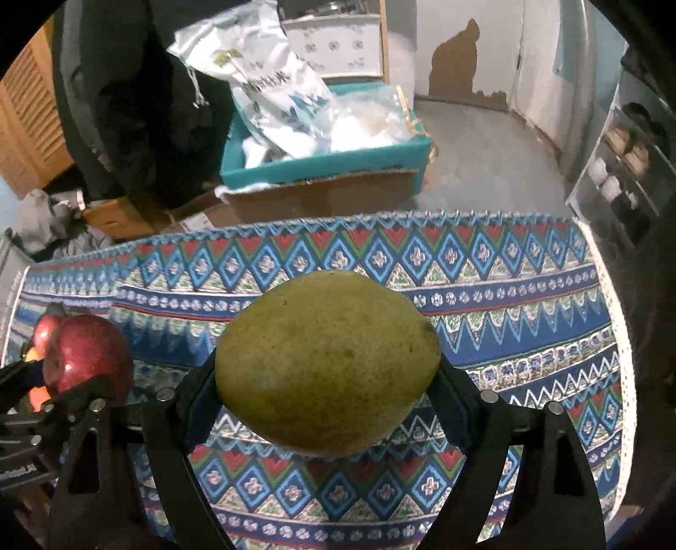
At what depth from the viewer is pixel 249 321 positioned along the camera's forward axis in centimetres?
8.7

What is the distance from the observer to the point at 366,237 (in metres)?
0.243

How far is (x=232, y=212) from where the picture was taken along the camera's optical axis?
63.4 centimetres

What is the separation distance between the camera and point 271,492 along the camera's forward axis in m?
0.154

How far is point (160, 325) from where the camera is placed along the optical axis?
0.227 metres

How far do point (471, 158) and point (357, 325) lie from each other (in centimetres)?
113.0

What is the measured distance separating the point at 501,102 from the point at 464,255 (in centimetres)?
168.0

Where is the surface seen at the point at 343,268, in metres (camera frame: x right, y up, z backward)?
(0.015, 0.004, -0.240)

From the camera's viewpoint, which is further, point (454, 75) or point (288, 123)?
point (454, 75)

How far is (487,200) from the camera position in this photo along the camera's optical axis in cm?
77.0

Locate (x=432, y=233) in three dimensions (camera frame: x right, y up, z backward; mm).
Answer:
(102, 39, -237)

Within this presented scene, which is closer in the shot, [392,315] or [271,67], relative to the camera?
[392,315]

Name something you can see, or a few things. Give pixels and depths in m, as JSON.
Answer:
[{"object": "green-yellow mango", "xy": [328, 362], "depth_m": 0.075}]

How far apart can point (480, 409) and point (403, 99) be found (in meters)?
0.391

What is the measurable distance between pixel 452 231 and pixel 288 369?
22.2 centimetres

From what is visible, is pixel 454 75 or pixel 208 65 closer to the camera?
pixel 208 65

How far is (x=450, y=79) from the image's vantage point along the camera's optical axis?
3.472 ft

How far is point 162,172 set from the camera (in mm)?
490
